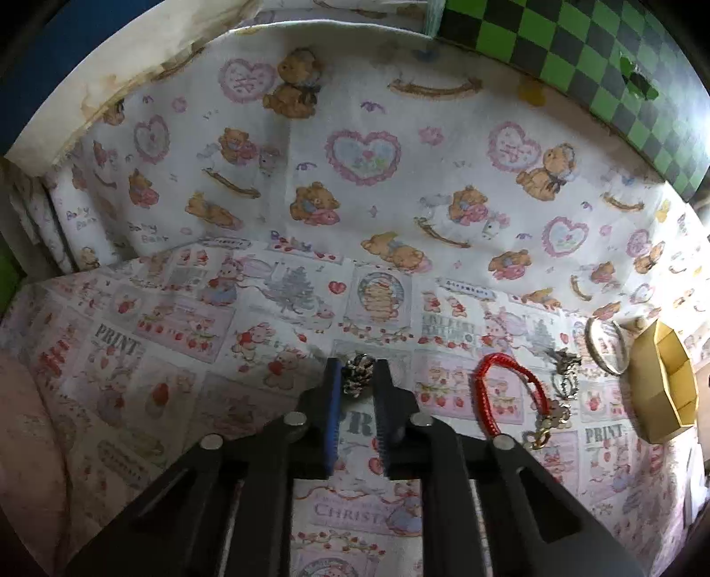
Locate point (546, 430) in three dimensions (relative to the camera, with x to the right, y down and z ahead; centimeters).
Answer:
(11.4, 7.9, 11.7)

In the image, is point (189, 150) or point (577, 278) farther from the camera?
point (577, 278)

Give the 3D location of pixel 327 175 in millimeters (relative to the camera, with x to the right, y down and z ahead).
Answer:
(-14, -63, 132)

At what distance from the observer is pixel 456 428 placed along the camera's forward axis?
0.115 metres

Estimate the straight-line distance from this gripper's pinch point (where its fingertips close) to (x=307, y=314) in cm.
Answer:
3.9

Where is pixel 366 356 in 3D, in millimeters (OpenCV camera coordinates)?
(7, 30, 132)

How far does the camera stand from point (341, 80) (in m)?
0.091

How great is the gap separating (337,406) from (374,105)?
124mm

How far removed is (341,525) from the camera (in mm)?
85

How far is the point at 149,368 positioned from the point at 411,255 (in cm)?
17.3

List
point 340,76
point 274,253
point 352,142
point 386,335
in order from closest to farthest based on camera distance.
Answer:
1. point 340,76
2. point 352,142
3. point 386,335
4. point 274,253

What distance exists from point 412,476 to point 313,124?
14.6cm

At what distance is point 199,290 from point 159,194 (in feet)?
0.255

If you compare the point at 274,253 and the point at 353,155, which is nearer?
the point at 353,155

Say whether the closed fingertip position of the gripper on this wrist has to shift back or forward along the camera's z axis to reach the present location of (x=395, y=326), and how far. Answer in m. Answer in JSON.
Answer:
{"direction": "forward", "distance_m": 0.019}

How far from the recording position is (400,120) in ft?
0.336

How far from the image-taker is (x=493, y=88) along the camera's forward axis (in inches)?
3.12

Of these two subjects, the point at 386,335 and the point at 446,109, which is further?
the point at 386,335

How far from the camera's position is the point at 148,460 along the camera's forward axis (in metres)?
0.088

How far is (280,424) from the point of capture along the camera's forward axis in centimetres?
7.5

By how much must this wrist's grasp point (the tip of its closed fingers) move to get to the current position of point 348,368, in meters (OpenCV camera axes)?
(-0.002, -0.001, -0.006)

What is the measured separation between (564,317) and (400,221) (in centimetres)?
15.7

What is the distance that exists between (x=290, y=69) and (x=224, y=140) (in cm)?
5.5

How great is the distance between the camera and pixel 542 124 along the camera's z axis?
0.275 ft

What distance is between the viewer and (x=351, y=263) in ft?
0.576

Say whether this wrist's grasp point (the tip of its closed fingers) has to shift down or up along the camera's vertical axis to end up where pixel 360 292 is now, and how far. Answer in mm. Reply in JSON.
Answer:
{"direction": "up", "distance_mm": 37}

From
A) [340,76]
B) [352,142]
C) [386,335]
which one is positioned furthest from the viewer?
[386,335]
